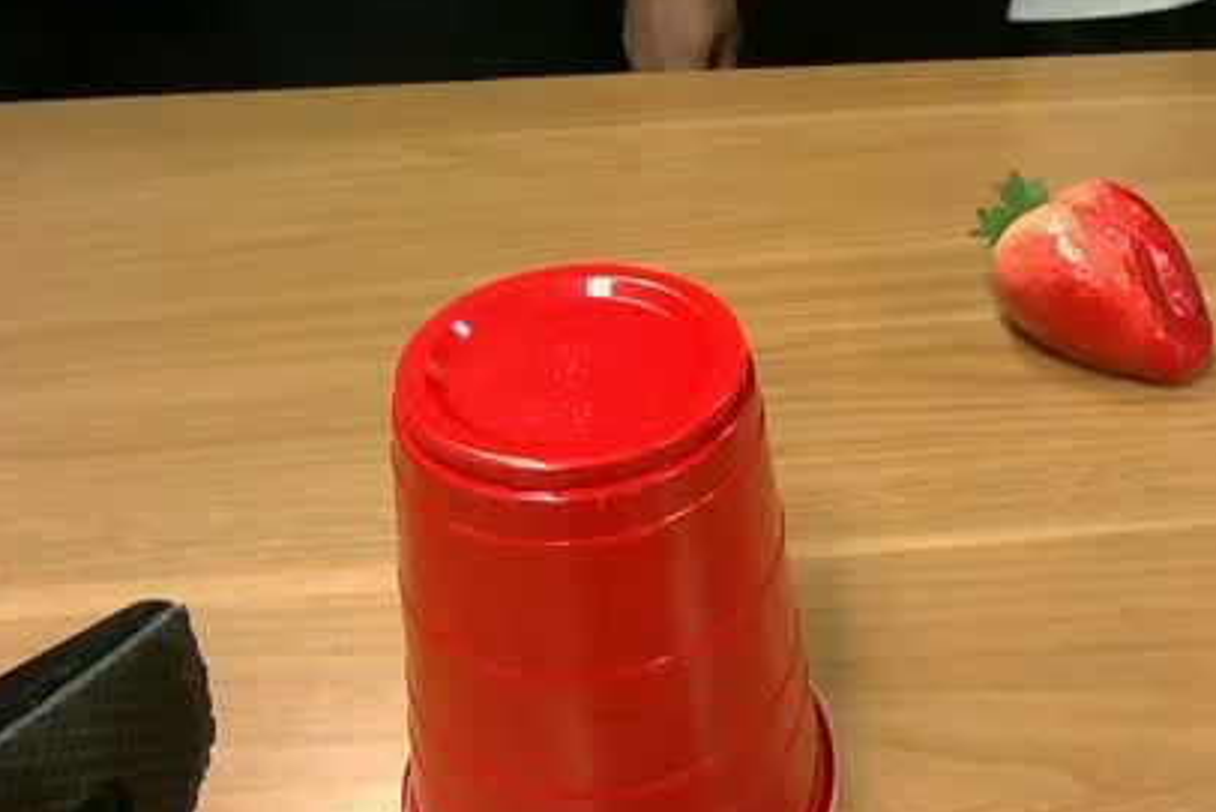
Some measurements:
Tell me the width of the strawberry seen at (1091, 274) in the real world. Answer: 6.7 cm
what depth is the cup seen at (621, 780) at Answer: 20.0 cm
